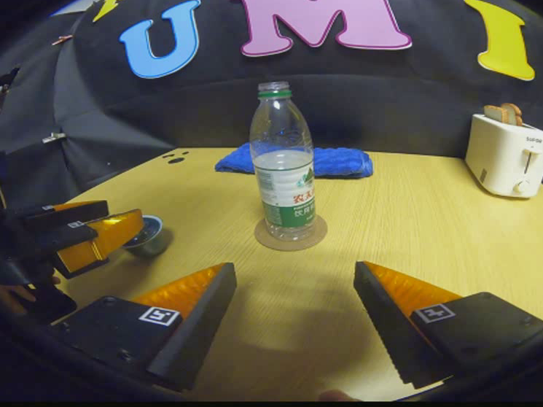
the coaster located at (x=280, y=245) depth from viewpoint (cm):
26.1
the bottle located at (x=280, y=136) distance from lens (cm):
20.0
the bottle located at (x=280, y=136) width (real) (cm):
6.1
